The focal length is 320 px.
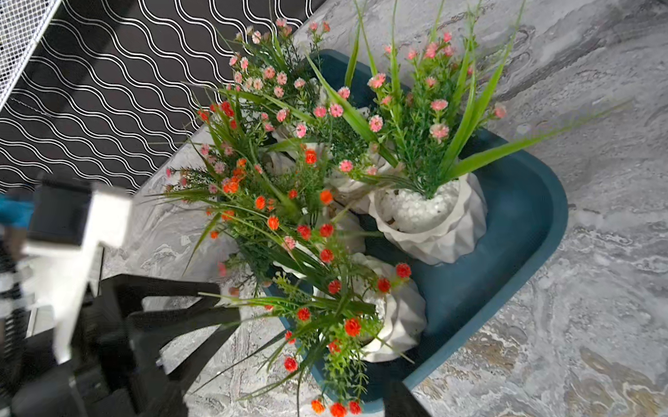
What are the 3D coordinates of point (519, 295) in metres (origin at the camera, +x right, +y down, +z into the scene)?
(0.156, 0.071, 0.299)

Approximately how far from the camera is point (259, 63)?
1.068ft

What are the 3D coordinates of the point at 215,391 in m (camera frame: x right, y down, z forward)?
(-0.169, 0.243, 0.422)

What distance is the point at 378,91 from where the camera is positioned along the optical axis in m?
0.245

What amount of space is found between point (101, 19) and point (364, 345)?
1.975 ft

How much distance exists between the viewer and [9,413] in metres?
0.136

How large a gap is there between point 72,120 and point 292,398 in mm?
646

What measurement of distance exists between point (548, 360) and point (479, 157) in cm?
17.1

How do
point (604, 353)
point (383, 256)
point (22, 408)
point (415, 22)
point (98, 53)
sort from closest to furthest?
point (22, 408)
point (604, 353)
point (383, 256)
point (415, 22)
point (98, 53)

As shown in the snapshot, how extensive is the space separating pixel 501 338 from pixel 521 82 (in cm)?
23.4

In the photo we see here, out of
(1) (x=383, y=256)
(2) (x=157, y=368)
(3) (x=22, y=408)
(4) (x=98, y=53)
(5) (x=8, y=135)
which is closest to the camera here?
(3) (x=22, y=408)

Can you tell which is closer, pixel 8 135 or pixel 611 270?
pixel 611 270

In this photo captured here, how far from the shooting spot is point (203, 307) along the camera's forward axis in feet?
0.730

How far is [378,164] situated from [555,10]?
0.249 meters

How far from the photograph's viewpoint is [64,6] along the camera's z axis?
449mm

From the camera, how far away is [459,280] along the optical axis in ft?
1.066

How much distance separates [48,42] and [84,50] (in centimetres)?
5.1

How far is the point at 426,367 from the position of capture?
0.246 m

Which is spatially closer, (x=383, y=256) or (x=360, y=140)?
(x=360, y=140)

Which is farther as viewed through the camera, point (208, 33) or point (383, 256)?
point (208, 33)

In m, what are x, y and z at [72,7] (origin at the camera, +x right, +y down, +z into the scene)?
(-0.409, -0.295, 0.452)

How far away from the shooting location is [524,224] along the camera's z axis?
1.022ft

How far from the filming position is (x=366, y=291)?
0.801ft
